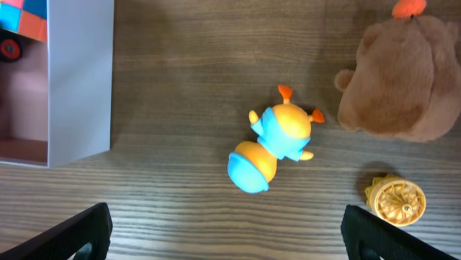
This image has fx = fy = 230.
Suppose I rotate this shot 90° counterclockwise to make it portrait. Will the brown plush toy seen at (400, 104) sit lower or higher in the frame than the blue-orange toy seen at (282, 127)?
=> Higher.
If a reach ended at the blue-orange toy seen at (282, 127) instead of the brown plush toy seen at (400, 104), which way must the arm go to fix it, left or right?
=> Right.
